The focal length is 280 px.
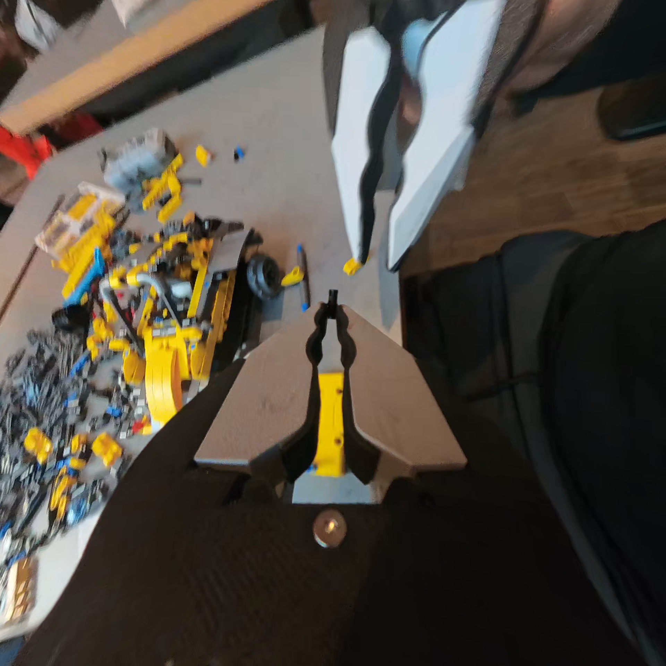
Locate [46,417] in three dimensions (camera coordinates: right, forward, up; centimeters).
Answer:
(-29.8, 29.0, -8.7)

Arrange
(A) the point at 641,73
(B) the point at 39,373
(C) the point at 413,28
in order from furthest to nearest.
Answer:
(B) the point at 39,373 > (A) the point at 641,73 > (C) the point at 413,28

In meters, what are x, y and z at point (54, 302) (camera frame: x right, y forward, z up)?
(-0.381, 0.383, 0.042)

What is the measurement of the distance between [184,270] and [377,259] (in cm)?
15.9

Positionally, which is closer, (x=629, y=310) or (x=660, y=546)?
(x=660, y=546)

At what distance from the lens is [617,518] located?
0.17 meters

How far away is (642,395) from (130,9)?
0.78 meters

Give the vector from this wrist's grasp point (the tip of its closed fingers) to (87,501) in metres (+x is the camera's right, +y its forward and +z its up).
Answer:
(-0.203, 0.080, -0.155)

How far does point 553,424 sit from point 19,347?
1.992 ft

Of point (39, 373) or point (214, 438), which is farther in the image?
point (39, 373)

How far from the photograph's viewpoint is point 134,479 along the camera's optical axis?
61 mm

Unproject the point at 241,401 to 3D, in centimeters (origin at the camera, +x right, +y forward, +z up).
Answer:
(-2.6, 8.0, -2.0)

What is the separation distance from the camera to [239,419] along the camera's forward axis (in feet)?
0.24

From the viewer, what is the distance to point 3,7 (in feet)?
10.10

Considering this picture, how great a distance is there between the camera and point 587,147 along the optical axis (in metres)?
0.92

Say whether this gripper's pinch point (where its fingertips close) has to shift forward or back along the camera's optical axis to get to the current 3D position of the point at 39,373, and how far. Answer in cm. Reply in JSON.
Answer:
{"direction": "forward", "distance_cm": 16.7}

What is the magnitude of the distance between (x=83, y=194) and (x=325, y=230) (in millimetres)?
497

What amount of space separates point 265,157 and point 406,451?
37.5cm

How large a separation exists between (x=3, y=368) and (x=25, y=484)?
195mm

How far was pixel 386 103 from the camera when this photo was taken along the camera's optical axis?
13.6cm

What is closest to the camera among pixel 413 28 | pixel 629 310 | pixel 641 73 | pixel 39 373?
pixel 413 28

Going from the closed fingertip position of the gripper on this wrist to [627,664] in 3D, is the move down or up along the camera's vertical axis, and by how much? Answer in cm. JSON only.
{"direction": "down", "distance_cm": 6.2}

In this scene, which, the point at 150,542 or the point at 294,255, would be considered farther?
the point at 294,255

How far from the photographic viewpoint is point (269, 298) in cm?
23.8

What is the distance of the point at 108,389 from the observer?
0.904 feet

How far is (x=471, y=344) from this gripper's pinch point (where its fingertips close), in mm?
195

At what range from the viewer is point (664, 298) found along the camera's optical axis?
0.510 feet
